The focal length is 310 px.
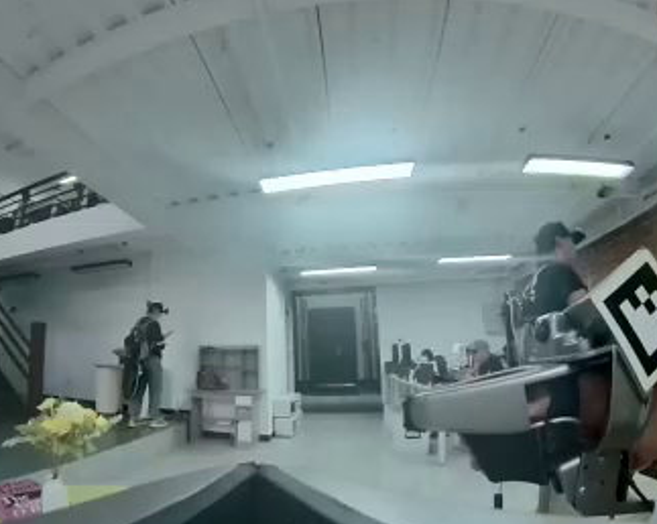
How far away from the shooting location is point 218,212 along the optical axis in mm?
3519

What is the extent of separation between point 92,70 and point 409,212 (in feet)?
11.798

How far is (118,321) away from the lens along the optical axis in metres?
3.956

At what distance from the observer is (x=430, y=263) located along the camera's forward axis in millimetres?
5350

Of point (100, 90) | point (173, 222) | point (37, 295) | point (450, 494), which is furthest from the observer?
point (37, 295)

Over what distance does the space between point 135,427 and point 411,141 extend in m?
4.238

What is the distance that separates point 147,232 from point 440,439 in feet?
13.470

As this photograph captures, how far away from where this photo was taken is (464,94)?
7.140 feet

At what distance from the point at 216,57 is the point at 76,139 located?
1352 mm

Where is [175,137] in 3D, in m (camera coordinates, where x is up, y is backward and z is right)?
(1.067, -2.262, -1.200)

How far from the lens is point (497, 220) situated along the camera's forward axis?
4306 mm

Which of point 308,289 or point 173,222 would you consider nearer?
point 173,222

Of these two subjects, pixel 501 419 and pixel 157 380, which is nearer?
pixel 501 419

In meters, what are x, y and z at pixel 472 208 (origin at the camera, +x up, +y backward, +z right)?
(0.715, -3.967, 1.873)

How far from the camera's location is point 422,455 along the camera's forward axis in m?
2.953

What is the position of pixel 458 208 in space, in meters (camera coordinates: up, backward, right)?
(0.702, -3.943, 1.667)

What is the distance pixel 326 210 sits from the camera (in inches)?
149.11

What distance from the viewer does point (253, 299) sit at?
4129 millimetres

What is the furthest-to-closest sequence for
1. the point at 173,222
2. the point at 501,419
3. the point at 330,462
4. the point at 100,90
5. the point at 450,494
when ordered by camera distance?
the point at 173,222
the point at 330,462
the point at 450,494
the point at 100,90
the point at 501,419

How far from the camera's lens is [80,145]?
1.949m

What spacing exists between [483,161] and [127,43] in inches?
121.68

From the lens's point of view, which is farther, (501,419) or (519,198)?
(519,198)

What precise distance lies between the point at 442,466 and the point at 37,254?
5898mm
